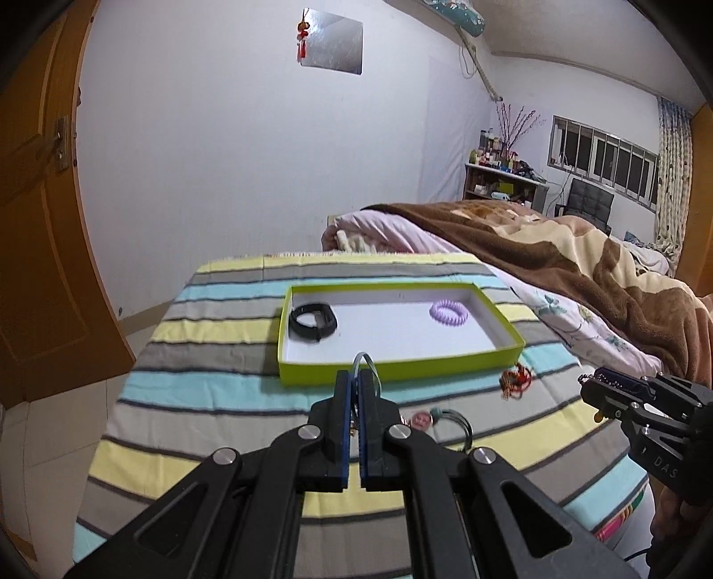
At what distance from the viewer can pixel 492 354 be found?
271 mm

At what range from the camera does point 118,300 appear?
0.966m

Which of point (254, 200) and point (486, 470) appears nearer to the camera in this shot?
point (486, 470)

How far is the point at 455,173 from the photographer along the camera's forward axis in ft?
6.878

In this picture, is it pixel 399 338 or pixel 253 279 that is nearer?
pixel 399 338

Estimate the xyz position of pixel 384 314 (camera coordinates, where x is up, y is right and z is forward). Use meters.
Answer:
(-0.011, 0.044, 0.372)

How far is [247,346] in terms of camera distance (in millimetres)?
308

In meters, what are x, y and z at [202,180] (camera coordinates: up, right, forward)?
(0.569, -0.675, 1.013)

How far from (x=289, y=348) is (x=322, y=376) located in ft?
0.223

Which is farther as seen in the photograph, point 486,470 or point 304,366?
point 304,366

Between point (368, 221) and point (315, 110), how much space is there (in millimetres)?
888

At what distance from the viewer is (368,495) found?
0.567 ft

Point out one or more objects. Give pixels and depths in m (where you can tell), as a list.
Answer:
- lilac spiral hair tie (449, 314)
- striped cloth (187, 356): 0.280 m
- black band (312, 322)

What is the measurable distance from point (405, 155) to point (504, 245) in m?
1.290

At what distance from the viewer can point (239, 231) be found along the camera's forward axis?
125.5cm

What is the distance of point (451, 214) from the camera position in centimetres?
81.6

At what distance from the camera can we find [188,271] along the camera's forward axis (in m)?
1.168

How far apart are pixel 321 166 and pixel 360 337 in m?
1.308
